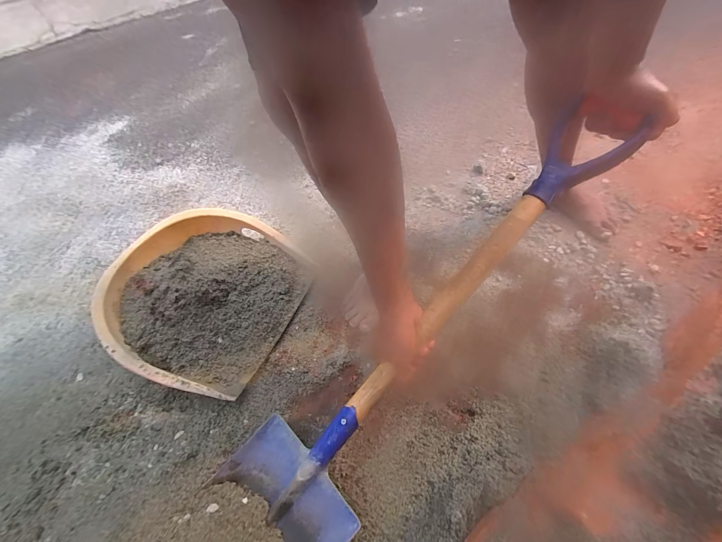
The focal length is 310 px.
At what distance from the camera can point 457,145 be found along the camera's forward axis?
1102 mm

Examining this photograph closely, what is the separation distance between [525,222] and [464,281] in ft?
0.39

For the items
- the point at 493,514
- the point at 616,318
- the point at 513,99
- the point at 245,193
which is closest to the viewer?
the point at 493,514

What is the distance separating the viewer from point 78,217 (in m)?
1.04

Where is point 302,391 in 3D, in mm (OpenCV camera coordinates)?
(-122, 254, 654)

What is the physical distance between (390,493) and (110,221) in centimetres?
113.1

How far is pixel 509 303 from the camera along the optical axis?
746 millimetres

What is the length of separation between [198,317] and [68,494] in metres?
0.37

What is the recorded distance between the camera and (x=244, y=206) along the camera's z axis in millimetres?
1008

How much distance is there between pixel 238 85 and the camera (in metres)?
1.52

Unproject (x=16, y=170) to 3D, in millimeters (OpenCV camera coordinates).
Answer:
(-1377, -402, 1245)

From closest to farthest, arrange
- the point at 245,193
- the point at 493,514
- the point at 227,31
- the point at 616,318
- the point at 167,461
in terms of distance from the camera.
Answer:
the point at 493,514 < the point at 167,461 < the point at 616,318 < the point at 245,193 < the point at 227,31

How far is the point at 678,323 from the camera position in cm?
63.3

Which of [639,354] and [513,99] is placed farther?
[513,99]

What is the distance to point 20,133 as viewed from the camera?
140.3cm

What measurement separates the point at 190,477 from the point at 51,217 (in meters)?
1.02

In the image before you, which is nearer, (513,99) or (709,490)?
(709,490)

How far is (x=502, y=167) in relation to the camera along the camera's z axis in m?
1.01

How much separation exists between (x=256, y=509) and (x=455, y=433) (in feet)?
1.22

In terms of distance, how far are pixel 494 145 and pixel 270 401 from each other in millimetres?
1049

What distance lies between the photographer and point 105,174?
116.8 centimetres

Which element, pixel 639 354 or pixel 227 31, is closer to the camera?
pixel 639 354

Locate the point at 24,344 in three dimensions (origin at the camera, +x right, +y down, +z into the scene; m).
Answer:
(-0.830, 0.183, 0.770)
